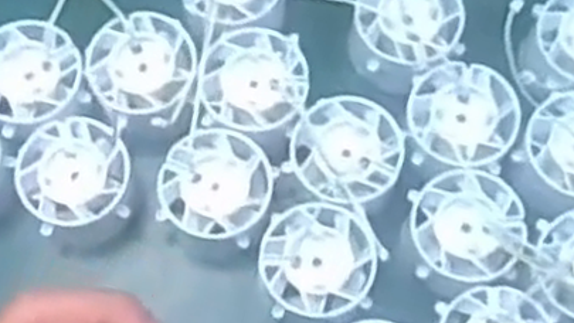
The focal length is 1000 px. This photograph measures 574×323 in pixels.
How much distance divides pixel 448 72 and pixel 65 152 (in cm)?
17.4

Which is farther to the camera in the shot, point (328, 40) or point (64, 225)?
point (328, 40)

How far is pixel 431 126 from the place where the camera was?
449mm

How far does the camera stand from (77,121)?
445 millimetres

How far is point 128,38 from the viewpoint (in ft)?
1.495

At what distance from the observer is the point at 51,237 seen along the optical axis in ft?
1.445

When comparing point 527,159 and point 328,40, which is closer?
point 527,159

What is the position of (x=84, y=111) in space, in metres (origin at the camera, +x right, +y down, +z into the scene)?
(-0.091, -0.023, 0.447)

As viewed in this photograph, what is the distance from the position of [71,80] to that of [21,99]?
2.4 cm

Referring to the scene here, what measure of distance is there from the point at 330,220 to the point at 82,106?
0.122 meters

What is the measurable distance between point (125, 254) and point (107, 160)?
0.049m

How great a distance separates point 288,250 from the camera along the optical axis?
16.88 inches

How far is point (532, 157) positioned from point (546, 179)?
0.011m

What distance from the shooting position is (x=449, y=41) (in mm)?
461

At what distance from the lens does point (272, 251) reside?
42.9 cm

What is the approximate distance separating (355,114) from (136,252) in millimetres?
119

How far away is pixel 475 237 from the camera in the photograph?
17.08 inches

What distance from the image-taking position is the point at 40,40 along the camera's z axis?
0.455 metres

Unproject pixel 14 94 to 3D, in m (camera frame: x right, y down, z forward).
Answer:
(-0.122, -0.030, 0.448)

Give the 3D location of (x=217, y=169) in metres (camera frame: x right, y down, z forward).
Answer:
(-0.031, 0.003, 0.441)
